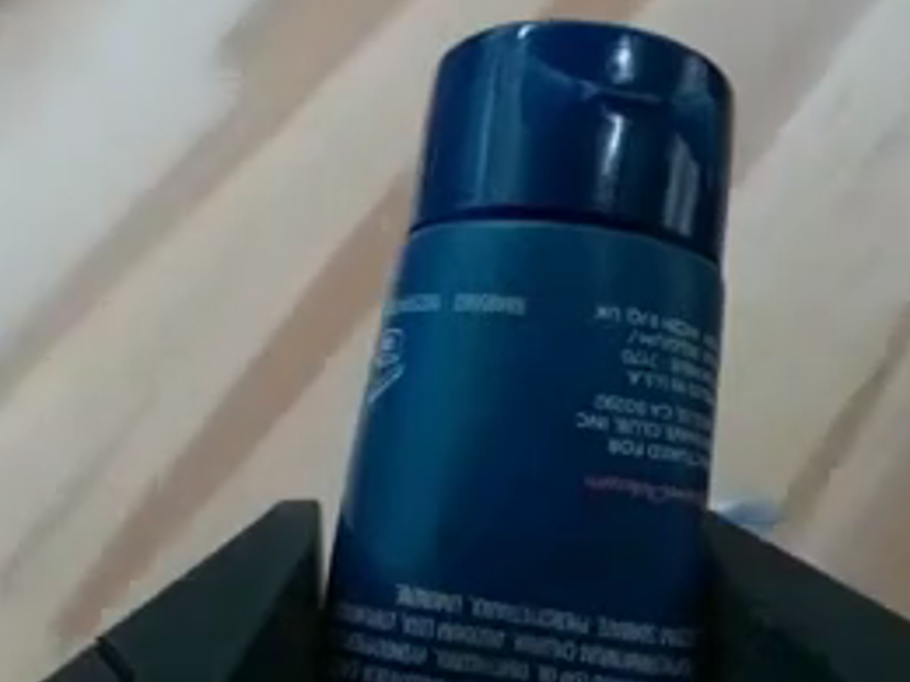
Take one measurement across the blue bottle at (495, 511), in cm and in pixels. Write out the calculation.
True span: about 3.0 cm
Edges: (345, 509), (699, 515)
Span in the image = sqrt((699 - 345)^2 + (515 - 509)^2) = 354 px
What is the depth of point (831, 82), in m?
0.26
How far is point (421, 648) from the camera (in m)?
0.09
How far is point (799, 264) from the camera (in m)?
0.24
